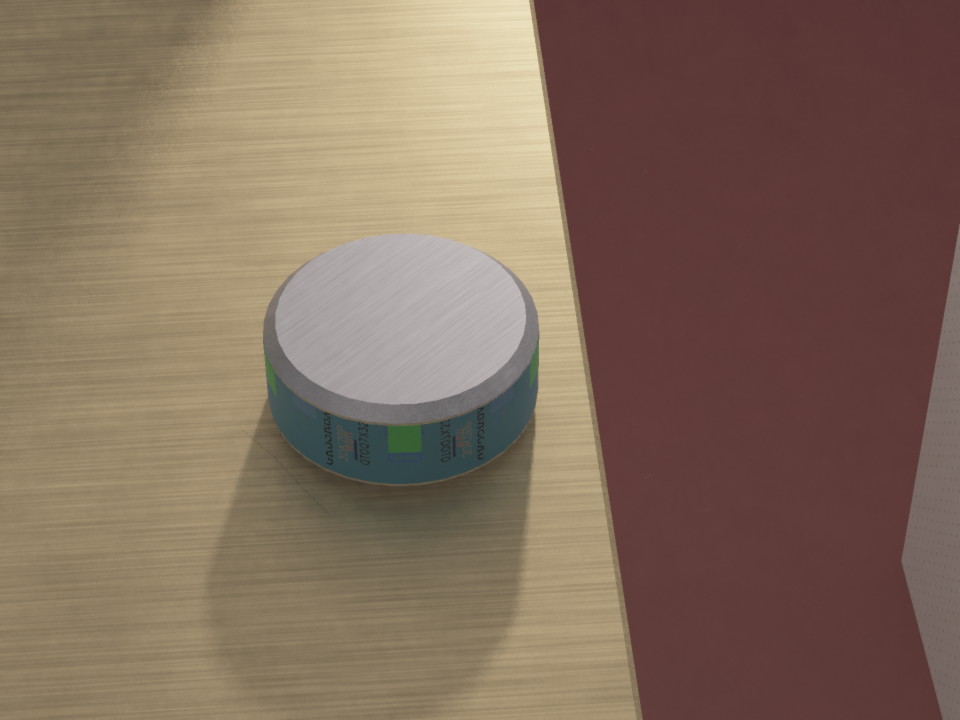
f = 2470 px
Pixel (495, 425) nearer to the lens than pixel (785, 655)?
Yes.
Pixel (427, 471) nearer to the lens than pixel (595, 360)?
Yes.
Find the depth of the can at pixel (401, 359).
About 29.3 inches from the camera.
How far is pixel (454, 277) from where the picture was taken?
30.3 inches or so.
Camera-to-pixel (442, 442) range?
It's roughly 29.1 inches from the lens.
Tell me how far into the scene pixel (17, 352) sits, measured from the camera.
Depth: 31.4 inches.
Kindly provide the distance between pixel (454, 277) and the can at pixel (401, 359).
It's about 1.6 inches.
